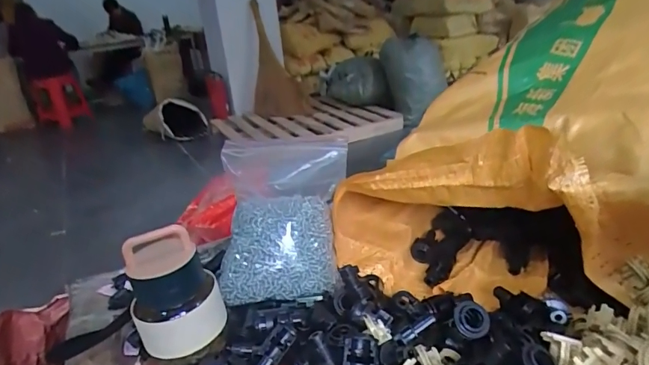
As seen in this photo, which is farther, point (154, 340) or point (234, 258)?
point (234, 258)

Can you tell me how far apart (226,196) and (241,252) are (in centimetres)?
43.4

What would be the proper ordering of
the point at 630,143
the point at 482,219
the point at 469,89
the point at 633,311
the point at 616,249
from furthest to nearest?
1. the point at 469,89
2. the point at 482,219
3. the point at 630,143
4. the point at 616,249
5. the point at 633,311

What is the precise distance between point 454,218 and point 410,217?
6.1 cm

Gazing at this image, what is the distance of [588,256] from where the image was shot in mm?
364

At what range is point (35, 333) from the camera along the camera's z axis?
75.9cm

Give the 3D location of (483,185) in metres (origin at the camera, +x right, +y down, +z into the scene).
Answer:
(0.160, 0.003, 0.429)

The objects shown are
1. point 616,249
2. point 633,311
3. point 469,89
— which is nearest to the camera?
point 633,311

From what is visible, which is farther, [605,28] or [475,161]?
[605,28]

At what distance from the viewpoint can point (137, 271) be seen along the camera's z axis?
35.7 centimetres

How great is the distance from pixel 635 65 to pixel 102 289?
695 millimetres

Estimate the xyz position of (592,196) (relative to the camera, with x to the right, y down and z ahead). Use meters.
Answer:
(0.208, 0.011, 0.329)

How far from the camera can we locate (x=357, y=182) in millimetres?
482

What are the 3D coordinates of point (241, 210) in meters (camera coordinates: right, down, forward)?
(-0.094, 0.032, 0.481)

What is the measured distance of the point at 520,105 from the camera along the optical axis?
21.67 inches

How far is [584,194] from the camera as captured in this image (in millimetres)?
329

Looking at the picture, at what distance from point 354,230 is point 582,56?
0.386 meters

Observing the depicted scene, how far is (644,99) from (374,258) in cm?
35.8

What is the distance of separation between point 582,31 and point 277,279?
523 millimetres

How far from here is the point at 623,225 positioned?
0.352m

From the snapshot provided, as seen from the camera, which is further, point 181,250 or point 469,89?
point 469,89

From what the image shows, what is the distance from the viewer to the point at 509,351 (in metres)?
0.296

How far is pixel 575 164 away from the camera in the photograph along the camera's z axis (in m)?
0.332
